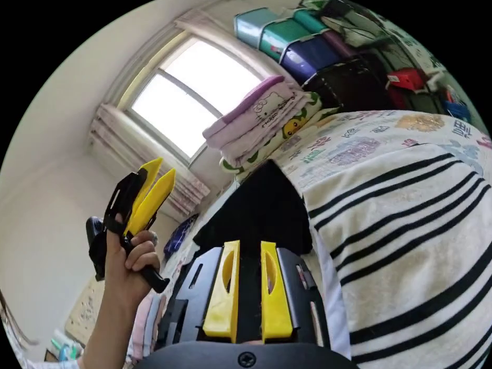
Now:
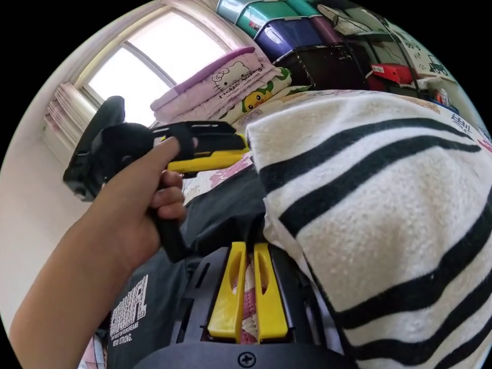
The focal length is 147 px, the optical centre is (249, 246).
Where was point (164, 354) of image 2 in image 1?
on the gripper
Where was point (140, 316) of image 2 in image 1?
hidden
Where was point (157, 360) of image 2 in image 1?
on the gripper
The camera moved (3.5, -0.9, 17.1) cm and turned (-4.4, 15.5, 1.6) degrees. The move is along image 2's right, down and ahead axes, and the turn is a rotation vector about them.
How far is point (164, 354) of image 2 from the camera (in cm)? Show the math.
In image 1: it moves with the camera, so can't triangulate
Estimated depth ≈ 4.3 cm
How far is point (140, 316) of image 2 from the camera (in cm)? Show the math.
In image 1: hidden, so can't triangulate
Estimated depth ≈ 25.8 cm
